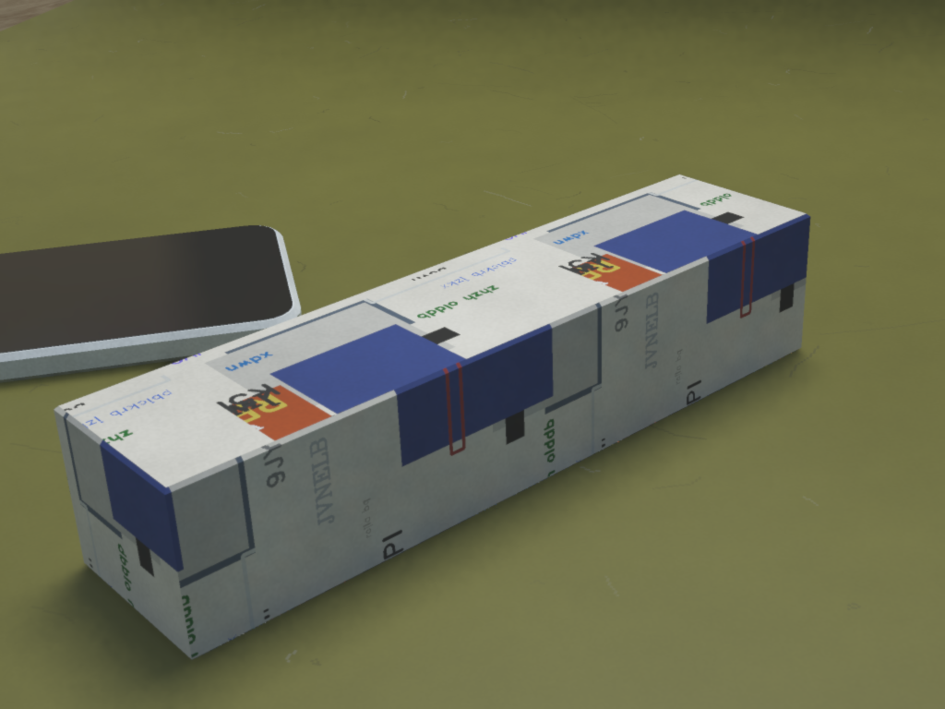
Measure the box at (x=421, y=402) for me, longest side. Use centimetres. -> Maybe 18.4 cm.
I'd like to know the width of the box at (x=421, y=402). Use centimetres. -> Best guess: 5.5 cm.
